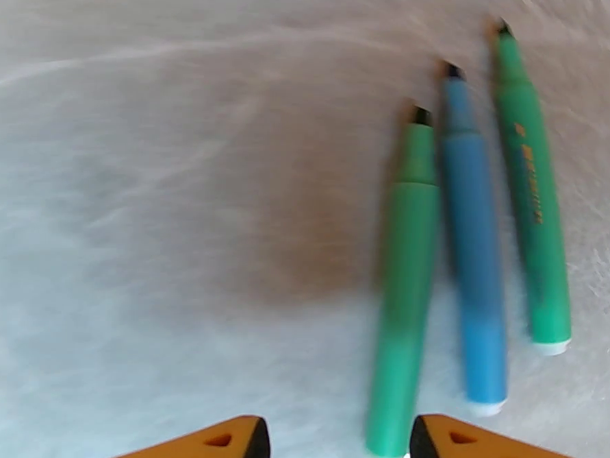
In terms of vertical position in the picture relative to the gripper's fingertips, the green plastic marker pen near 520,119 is further up.
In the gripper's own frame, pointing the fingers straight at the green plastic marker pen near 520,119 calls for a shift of 2.5 inches right and 1.6 inches up.
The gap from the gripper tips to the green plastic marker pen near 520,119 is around 4.5 inches.
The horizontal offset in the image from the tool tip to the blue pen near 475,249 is 1.7 inches right.
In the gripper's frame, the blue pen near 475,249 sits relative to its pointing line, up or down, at 0.2 inches up.
